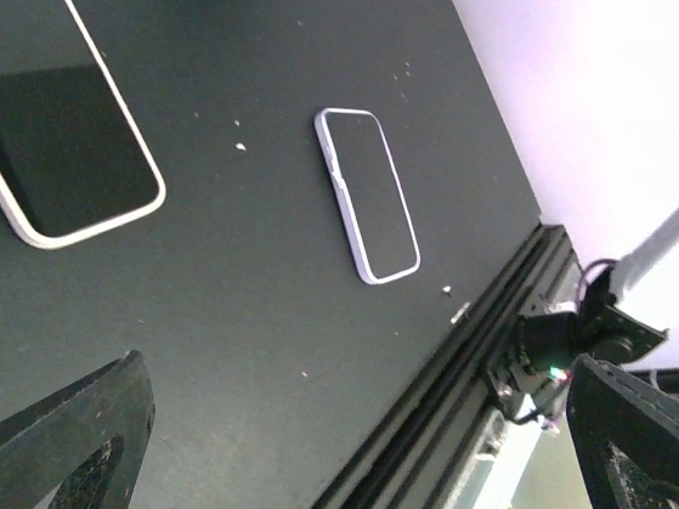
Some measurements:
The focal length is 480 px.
Follow the gripper's pointing line: does it get within 30 millimeters of the phone at column 354, row 145? Return a boolean.

False

Along the approach direction, how far must the gripper still advance to reach the phone at column 354, row 145, in millimeters? Tell me briefly.

326 millimeters forward.

